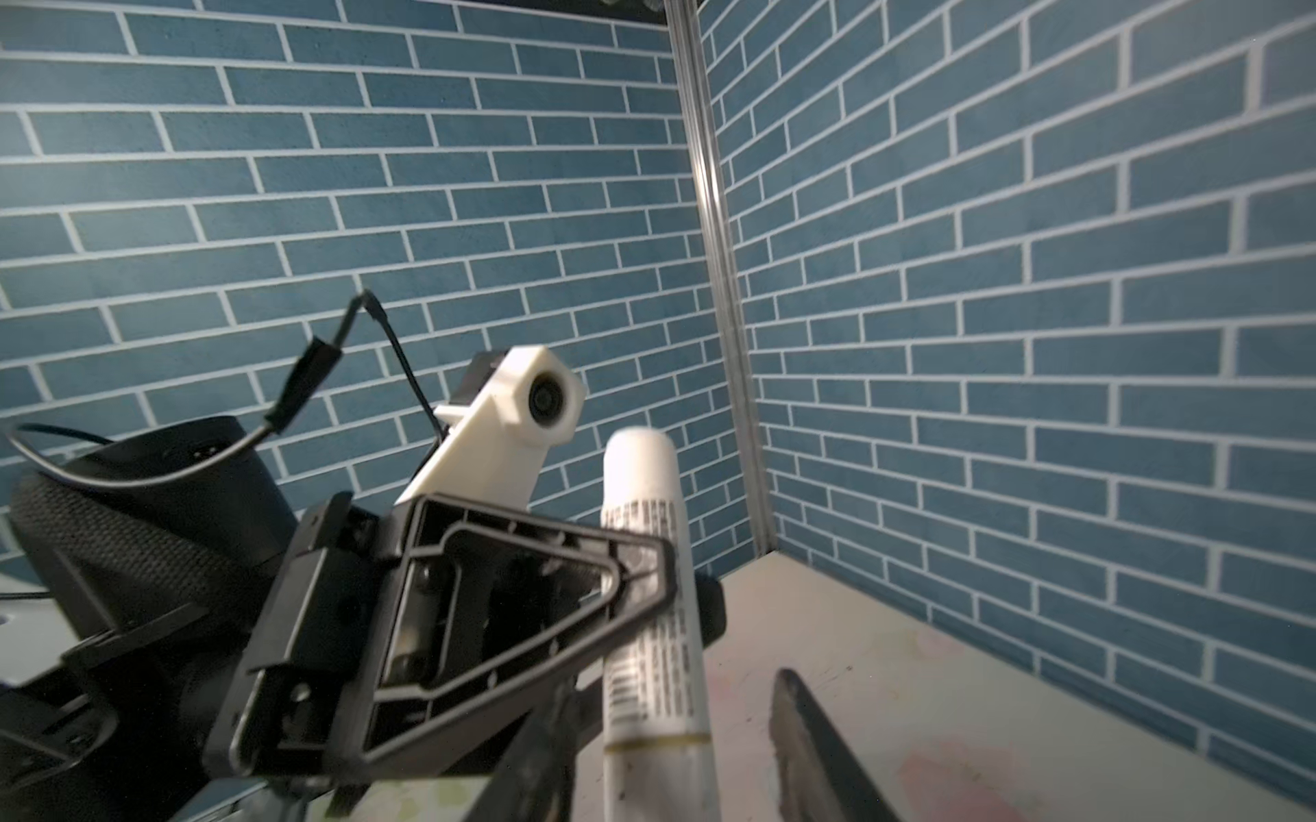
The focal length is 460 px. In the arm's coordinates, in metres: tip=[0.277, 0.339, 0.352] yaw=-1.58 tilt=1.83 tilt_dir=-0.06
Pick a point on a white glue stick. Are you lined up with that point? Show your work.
White glue stick: pixel (660, 699)
Where the gripper would land if lowered straight down: (675, 751)
Error right in the picture: about -0.002 m
Error up in the picture: about 0.007 m
Picture right, in the arm's axes = (cos(yaw), sin(yaw)) = (cos(-1.58), sin(-1.58)) = (-0.009, -1.000)
Picture up, in the arm's axes = (-sin(yaw), cos(yaw)) = (1.000, -0.009)
Move = error right * picture right + error up * picture up = -0.002 * (-0.009, -1.000) + 0.007 * (1.000, -0.009) = (0.007, 0.002) m
Target = tip + move = (0.277, 0.339) + (0.007, 0.002) = (0.284, 0.341) m
Length of the move = sqrt(0.007^2 + 0.002^2) = 0.007 m
Lined up (within 0.02 m)? 0.007 < 0.02, so yes
